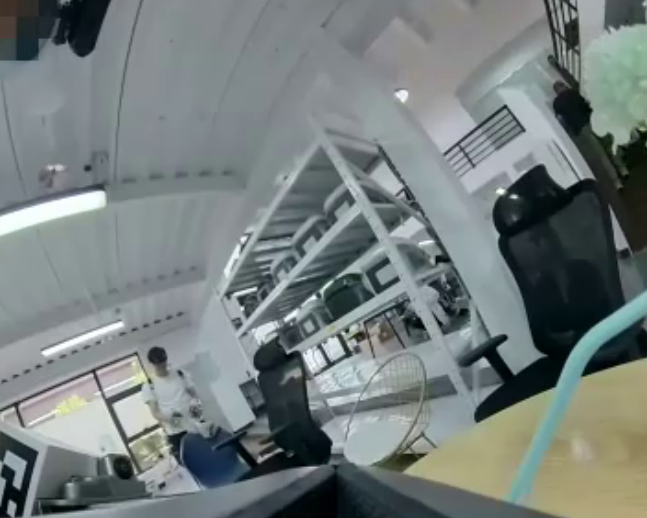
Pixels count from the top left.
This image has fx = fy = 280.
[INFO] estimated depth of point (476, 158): 6.0 metres.
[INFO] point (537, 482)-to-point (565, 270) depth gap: 0.6 metres.
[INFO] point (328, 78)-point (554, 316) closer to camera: Point (554, 316).
